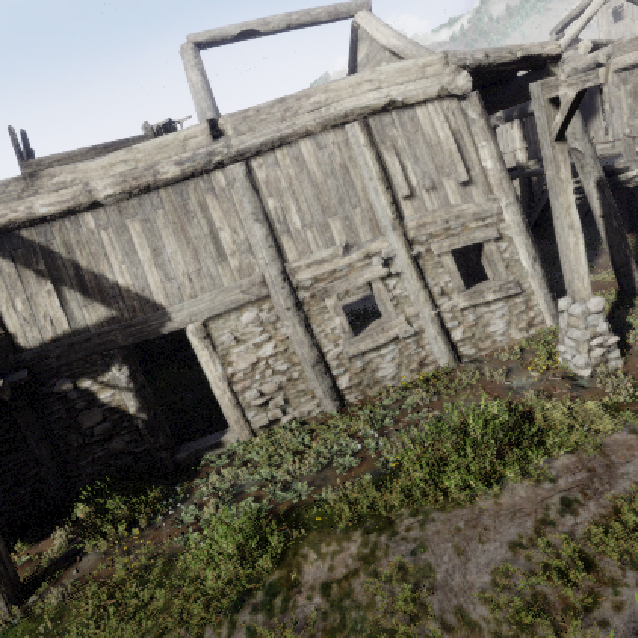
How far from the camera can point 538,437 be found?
6681 mm

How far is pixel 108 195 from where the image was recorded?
8442 mm

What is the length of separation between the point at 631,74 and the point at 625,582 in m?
14.7

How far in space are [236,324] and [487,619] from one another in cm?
605

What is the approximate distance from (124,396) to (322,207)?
4.94 m

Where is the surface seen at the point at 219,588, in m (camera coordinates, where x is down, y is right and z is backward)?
(3.06, -1.12, -5.97)

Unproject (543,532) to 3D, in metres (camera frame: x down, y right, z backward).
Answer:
(2.26, 2.41, -5.29)

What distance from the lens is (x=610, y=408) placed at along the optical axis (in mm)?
6907

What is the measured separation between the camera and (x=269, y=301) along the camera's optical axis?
9.12m

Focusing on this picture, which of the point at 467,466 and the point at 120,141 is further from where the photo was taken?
the point at 120,141

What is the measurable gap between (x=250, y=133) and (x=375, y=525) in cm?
666

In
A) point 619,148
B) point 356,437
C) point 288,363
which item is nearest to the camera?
point 356,437

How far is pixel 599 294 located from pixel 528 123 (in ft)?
39.3

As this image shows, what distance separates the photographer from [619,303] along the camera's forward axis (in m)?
10.0

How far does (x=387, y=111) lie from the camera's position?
29.1ft

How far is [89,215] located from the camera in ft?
28.0

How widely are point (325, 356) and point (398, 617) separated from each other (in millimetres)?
5044

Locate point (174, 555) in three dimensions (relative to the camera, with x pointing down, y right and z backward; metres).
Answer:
(3.18, -1.95, -7.07)

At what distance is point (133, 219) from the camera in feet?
28.4

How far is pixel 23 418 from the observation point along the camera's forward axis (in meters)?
8.85

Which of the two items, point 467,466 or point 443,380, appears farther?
point 443,380

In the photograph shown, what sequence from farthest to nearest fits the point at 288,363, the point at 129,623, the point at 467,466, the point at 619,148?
the point at 619,148, the point at 288,363, the point at 467,466, the point at 129,623
